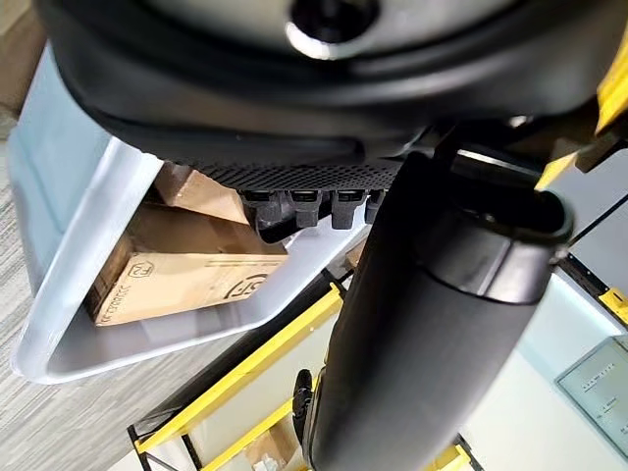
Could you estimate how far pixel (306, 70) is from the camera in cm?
4.2
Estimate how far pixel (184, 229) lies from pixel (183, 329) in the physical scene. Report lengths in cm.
17.1
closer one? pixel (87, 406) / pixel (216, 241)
pixel (216, 241)
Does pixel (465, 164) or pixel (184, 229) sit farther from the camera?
pixel (184, 229)
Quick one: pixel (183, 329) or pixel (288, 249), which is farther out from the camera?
pixel (288, 249)
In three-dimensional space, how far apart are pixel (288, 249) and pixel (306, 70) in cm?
53.2
